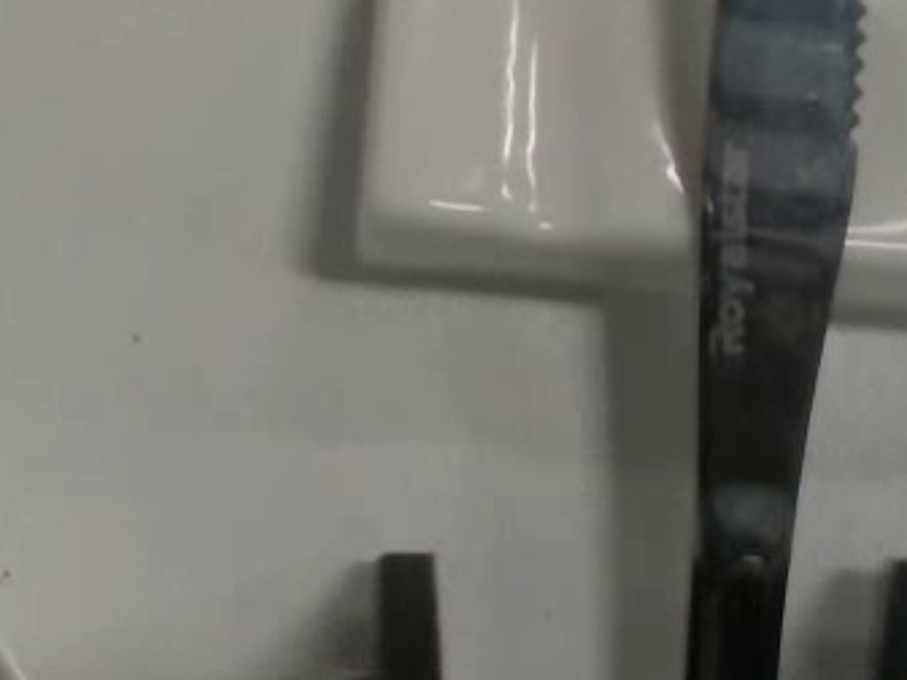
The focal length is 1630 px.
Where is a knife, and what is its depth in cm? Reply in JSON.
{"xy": [786, 41], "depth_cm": 18.5}
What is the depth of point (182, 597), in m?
0.197
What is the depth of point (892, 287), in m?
0.195
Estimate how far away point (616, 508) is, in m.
0.202
